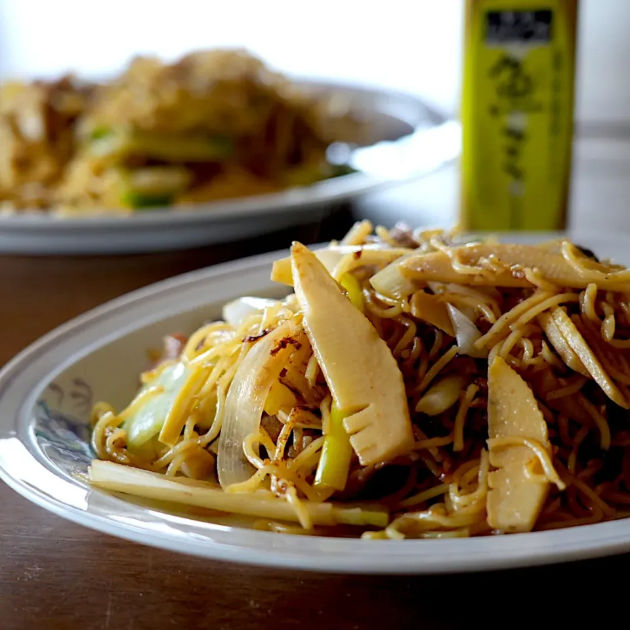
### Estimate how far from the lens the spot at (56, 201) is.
Maybe 76.3 cm.

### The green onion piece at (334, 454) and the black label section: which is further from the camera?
The black label section is the more distant one.

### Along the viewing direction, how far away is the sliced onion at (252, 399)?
Depth: 37.7 cm.

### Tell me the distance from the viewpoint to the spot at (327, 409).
37.3 cm, roughly.

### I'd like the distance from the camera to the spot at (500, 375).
The camera is 36.2 cm from the spot at (500, 375).

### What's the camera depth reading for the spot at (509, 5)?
Close to 58.1 cm.

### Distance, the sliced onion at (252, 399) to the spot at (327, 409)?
Around 2.3 cm, point to point.

